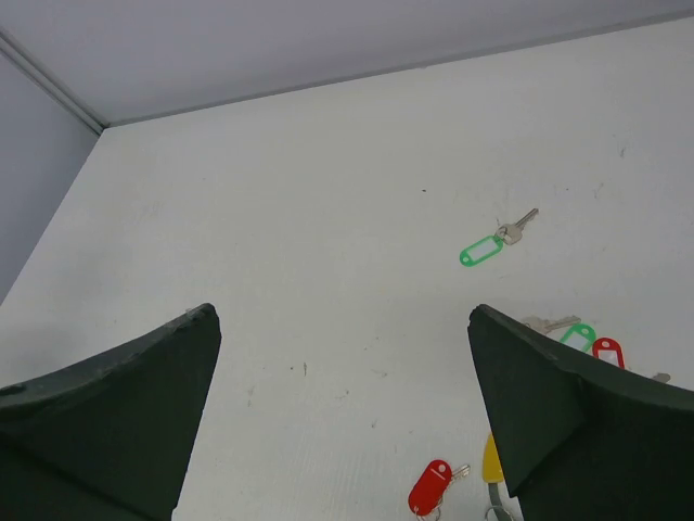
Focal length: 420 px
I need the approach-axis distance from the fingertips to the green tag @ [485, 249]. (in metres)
0.22m or so.
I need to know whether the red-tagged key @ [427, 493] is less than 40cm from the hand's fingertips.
yes
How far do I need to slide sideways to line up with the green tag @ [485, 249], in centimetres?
Roughly 15cm to the right for the green tag @ [485, 249].
